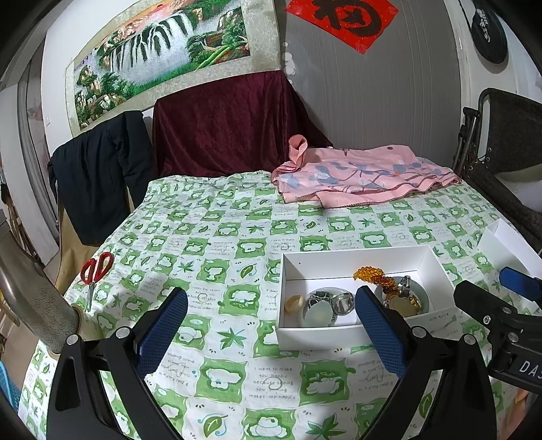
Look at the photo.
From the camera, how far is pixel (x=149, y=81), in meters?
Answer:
0.571 meters
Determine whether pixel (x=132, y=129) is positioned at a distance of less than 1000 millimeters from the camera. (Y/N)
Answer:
Y
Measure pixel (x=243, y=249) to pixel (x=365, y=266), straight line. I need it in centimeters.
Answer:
17.6 centimeters
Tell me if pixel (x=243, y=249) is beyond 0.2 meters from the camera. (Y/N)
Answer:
Y
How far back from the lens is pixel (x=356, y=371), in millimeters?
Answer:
147 millimeters
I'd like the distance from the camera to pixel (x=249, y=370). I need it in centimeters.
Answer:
16.1 centimeters
